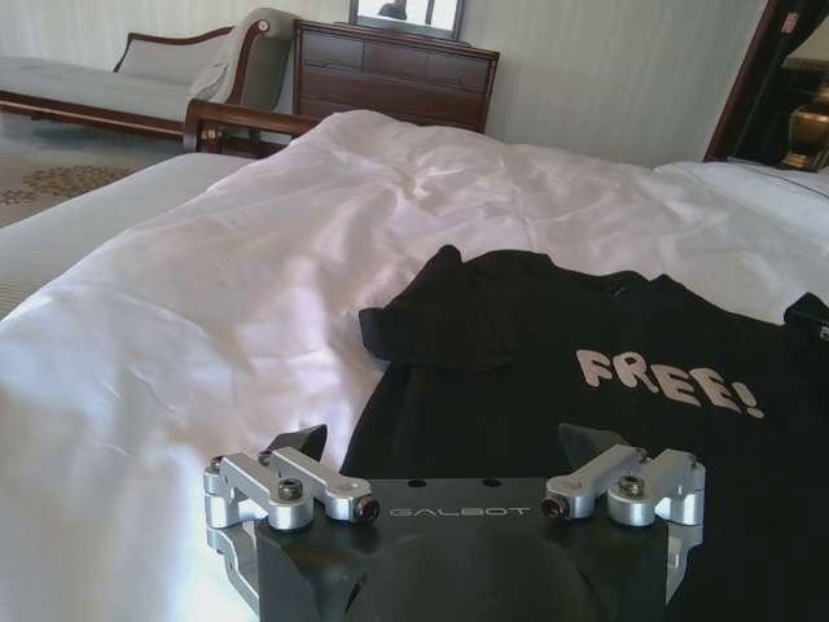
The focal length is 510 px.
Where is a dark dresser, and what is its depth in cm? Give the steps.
Location: (424, 80)
Edges: (295, 68), (493, 86)
Size in pixels = √((493 − 295)² + (86 − 68)²) = 199 px
Physical size ≈ 112.7 cm
Depth = focal length × physical size ÷ size in pixels = 510 × 112.7 ÷ 199 = 288.8 cm
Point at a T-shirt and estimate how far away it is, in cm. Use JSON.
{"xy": [505, 344], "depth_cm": 46.1}
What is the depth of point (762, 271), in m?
0.791
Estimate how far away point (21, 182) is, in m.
2.446
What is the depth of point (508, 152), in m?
1.353
